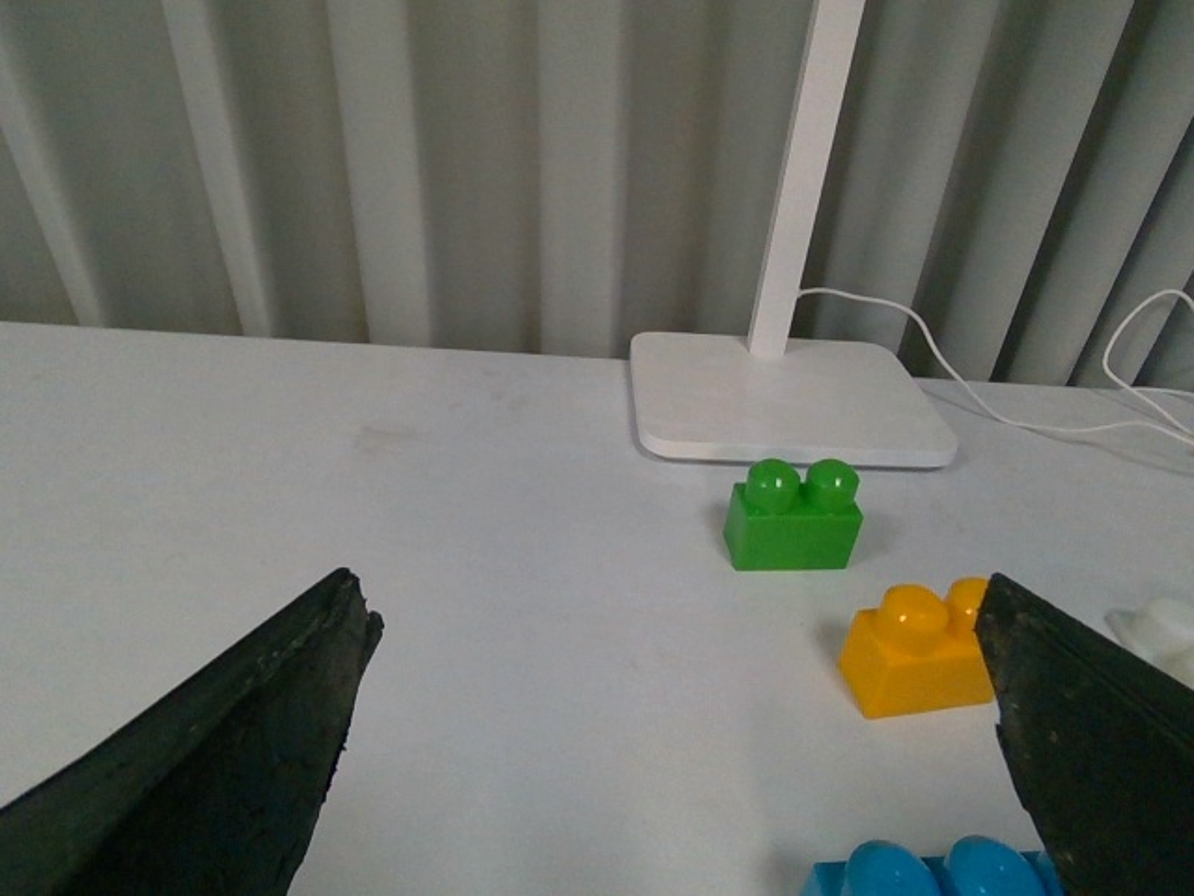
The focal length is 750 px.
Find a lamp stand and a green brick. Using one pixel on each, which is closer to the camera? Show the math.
Lamp stand: pixel (793, 396), depth ≈ 54.0 cm
Green brick: pixel (797, 521), depth ≈ 38.8 cm
Compare the depths: 38.8 < 54.0
Answer: green brick
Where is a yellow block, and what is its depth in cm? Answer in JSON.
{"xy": [915, 654], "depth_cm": 31.1}
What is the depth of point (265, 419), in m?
0.518
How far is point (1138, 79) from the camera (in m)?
0.520
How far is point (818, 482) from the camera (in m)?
0.386
